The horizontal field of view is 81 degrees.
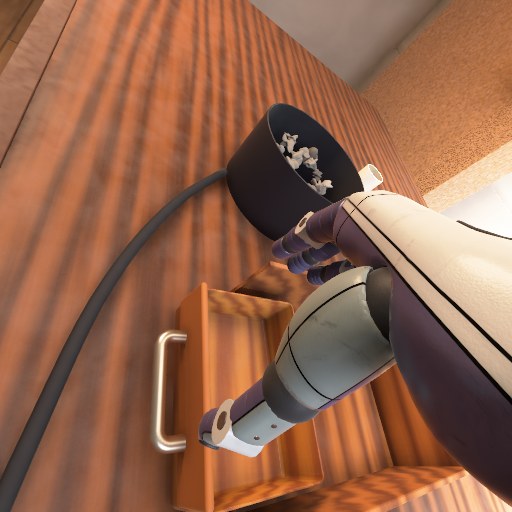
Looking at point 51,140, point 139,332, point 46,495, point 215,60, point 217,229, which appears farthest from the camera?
point 215,60

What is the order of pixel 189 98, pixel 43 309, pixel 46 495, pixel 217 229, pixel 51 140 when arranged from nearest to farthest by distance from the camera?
pixel 46 495 → pixel 43 309 → pixel 51 140 → pixel 217 229 → pixel 189 98

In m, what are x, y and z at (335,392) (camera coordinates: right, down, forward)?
(0.023, 0.040, 0.087)

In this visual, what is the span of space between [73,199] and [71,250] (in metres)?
0.076

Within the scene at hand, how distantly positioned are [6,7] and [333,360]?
217.6cm

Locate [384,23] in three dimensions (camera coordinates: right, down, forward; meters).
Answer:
(0.955, -1.728, 2.206)

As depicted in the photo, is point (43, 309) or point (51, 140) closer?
point (43, 309)

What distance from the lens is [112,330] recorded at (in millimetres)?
339

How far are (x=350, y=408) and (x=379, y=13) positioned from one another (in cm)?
270.4

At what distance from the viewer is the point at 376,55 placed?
2.396m

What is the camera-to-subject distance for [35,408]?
26.1 cm

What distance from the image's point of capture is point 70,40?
52.3 cm

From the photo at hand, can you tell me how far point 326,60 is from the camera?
2386mm

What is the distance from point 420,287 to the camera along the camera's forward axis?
0.213 ft

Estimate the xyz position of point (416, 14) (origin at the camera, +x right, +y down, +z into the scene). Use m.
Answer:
(1.179, -1.773, 2.179)

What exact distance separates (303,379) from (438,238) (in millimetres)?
53

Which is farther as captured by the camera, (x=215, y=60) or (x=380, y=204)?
(x=215, y=60)

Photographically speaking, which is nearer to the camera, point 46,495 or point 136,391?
point 46,495

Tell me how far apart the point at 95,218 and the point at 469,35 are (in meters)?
2.091

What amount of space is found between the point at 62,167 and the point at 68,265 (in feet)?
0.482

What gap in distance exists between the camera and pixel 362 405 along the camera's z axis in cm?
51.4

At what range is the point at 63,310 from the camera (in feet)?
1.048

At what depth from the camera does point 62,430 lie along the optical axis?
0.896ft
